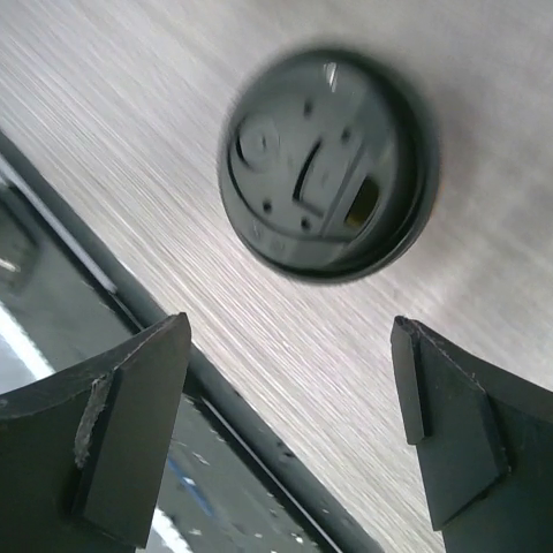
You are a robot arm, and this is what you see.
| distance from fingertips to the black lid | 2.3 in |
